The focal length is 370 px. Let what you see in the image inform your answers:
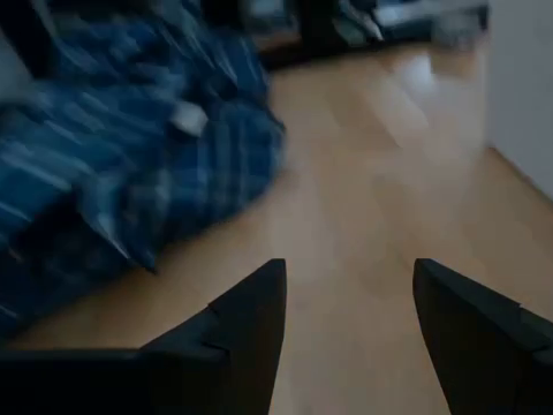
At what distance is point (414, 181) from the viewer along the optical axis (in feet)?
0.958

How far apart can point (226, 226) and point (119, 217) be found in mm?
83

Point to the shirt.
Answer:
(93,183)

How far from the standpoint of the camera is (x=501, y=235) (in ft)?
0.767

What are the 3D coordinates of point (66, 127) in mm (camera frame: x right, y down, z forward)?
(-145, -55, 273)

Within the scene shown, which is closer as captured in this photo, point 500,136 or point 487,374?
point 487,374

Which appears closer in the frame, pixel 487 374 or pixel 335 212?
pixel 487 374

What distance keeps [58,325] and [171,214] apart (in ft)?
0.331

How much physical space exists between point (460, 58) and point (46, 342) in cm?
50.4

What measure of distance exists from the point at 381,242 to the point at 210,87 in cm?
20.6

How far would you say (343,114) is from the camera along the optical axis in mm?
395

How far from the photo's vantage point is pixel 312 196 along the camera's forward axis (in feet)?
0.996

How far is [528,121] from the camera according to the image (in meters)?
0.258

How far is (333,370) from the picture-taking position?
0.634ft

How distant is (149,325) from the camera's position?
0.791 ft

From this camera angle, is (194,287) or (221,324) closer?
(221,324)

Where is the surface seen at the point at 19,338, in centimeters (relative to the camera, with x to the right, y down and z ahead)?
(-16.6, 8.5, 25.6)

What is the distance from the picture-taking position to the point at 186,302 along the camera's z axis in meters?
0.249
